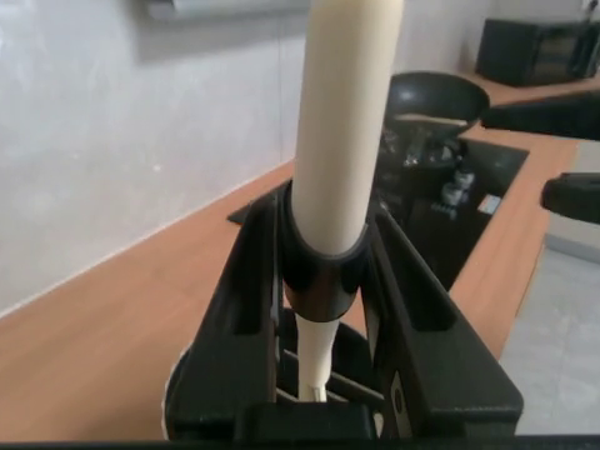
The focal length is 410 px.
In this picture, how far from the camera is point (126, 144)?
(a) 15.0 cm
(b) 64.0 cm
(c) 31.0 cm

b

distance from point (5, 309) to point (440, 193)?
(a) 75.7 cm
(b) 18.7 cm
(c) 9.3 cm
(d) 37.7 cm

a

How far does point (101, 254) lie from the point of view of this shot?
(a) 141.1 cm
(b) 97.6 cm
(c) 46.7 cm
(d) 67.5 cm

d

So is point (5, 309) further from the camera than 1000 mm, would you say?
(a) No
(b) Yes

a

